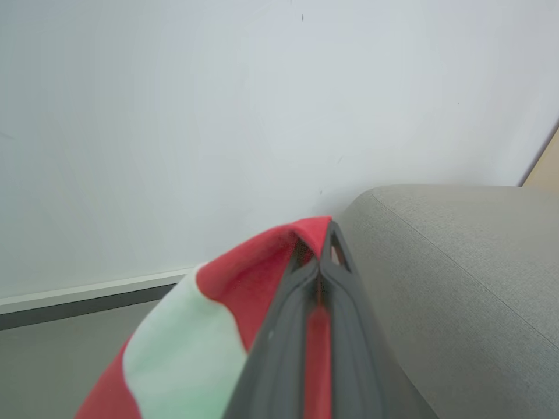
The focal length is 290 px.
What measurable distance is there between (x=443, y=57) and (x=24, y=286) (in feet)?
3.152

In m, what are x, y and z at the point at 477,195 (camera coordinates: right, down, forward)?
(0.484, -0.036, 0.639)

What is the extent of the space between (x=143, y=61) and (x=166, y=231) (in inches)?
11.37

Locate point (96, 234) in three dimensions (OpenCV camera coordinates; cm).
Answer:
(-30.4, 4.2, 50.7)

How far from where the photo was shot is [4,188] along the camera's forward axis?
416 mm

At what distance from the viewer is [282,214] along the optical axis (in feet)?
2.216

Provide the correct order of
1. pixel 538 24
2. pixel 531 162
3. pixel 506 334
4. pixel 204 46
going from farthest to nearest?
1. pixel 531 162
2. pixel 538 24
3. pixel 204 46
4. pixel 506 334

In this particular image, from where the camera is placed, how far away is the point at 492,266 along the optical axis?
0.409 meters

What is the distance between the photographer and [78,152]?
17.14 inches

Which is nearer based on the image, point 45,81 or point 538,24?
point 45,81

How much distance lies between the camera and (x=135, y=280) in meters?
0.585

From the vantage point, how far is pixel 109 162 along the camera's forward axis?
0.461 m

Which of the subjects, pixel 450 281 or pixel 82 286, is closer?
pixel 450 281

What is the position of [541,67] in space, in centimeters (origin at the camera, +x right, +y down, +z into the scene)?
(87.6, -48.6, 84.1)

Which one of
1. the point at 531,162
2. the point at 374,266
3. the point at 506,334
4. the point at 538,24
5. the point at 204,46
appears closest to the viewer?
the point at 506,334

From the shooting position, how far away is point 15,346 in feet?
1.592

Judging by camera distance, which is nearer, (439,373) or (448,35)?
(439,373)

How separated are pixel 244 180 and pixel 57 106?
0.969 ft

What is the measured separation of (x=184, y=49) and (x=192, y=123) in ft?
0.343

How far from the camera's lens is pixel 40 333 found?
1.687 ft

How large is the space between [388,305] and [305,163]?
1.117ft

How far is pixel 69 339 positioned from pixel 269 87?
1.843ft

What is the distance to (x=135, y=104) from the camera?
0.437m
